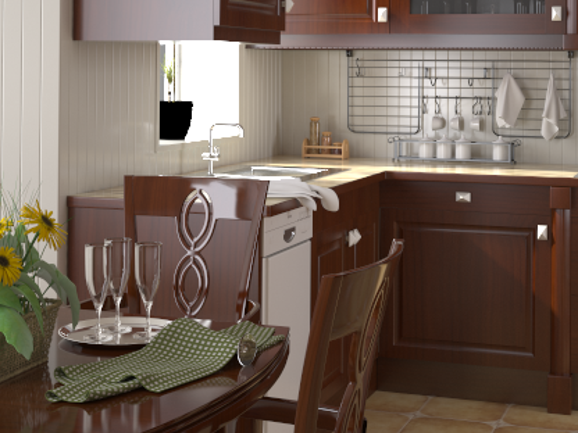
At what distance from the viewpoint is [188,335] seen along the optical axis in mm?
1832

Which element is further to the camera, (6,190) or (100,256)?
(6,190)

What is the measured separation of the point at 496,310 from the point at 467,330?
132mm

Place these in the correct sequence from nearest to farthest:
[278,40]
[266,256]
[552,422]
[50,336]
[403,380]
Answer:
[50,336] < [266,256] < [278,40] < [552,422] < [403,380]

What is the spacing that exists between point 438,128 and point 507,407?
116 cm

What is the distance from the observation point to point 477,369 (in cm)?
449

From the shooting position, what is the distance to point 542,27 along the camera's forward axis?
4.36m

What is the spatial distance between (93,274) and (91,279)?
1 centimetres

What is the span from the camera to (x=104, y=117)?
3.70 meters

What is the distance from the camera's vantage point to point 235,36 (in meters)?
3.49

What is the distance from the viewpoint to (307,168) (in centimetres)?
445

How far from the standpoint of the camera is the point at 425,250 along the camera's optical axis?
4.48 metres

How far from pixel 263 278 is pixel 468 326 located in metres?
1.30

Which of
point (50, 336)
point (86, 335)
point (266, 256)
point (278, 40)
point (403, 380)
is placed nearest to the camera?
point (50, 336)

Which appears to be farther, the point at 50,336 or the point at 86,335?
the point at 86,335

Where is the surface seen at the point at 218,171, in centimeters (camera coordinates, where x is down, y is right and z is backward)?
(-16, -24, -430)

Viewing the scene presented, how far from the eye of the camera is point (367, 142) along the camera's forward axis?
5105 millimetres

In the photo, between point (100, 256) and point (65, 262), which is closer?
point (100, 256)

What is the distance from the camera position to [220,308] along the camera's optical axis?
3.40m

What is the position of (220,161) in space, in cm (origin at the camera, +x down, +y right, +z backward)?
(-21, -26, -459)

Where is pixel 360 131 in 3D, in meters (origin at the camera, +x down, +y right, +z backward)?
(-0.36, 0.30, -5.11)

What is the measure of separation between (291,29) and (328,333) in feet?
10.8

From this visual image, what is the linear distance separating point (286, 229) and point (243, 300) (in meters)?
0.89
